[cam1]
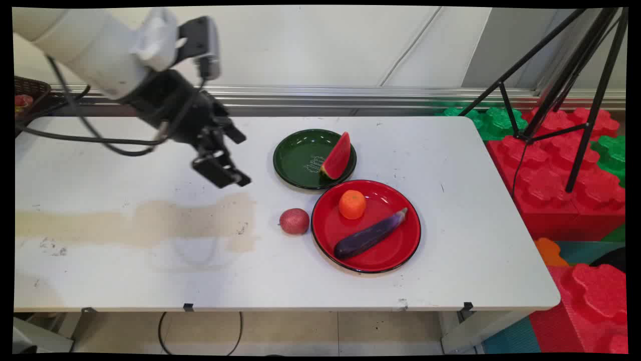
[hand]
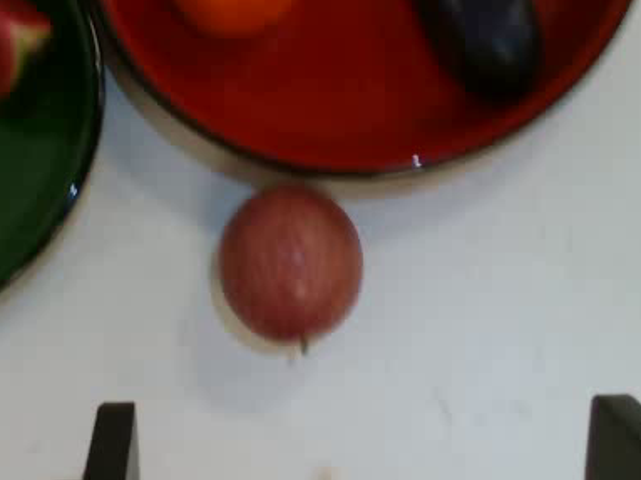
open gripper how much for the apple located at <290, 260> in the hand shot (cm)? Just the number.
6.2

